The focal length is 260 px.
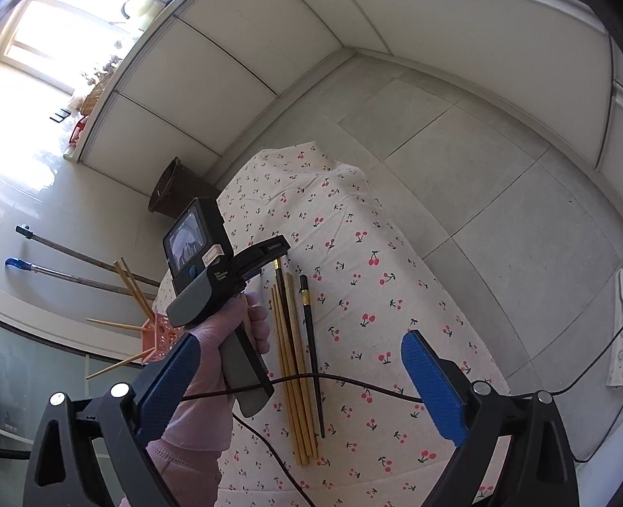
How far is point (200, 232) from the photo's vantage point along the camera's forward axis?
0.238 metres

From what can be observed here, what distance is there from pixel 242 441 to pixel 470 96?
0.954 meters

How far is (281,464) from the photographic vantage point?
239mm

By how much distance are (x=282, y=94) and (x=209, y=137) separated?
1.303 ft

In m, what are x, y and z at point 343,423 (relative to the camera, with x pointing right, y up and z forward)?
(0.035, -0.176, 0.224)

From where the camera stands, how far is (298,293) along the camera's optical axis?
12.78 inches

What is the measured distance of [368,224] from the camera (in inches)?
11.97

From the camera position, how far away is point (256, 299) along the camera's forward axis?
0.272 meters

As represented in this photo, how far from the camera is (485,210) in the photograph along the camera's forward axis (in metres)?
0.447

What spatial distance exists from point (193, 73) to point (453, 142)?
3.296 ft

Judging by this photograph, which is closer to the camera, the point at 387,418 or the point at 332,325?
the point at 387,418

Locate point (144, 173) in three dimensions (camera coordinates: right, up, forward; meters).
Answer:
(-0.826, 0.407, 1.042)

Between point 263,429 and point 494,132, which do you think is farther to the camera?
point 494,132

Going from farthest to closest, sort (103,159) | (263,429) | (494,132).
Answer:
(103,159), (494,132), (263,429)

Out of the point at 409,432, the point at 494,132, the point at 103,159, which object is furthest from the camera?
the point at 103,159

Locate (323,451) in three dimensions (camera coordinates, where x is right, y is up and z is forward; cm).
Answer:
(1.5, -21.5, 22.0)

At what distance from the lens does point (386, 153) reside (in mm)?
661

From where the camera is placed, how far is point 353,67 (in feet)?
3.082

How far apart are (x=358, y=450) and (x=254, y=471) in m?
0.169

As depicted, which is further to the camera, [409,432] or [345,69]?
[345,69]

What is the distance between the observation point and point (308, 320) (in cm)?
29.6

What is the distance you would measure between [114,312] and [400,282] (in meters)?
0.858

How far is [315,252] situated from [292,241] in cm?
5.1
